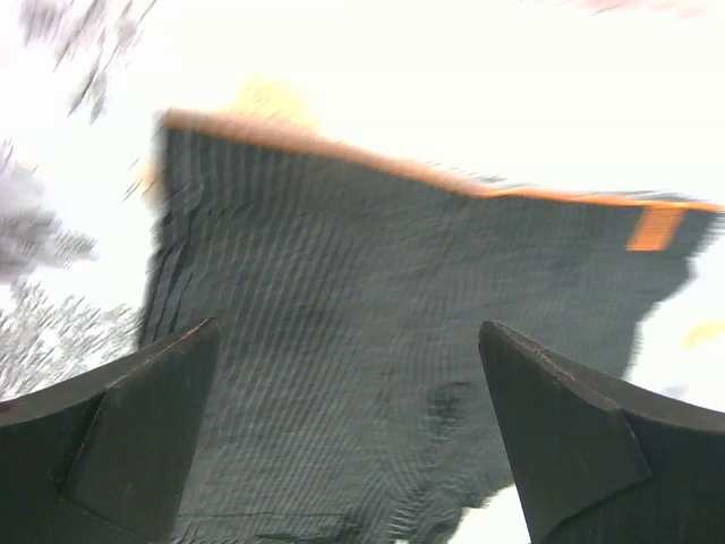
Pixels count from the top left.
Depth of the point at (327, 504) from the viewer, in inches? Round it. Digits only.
11
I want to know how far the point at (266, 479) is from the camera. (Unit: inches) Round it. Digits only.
10
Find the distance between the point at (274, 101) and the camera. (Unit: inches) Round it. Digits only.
6
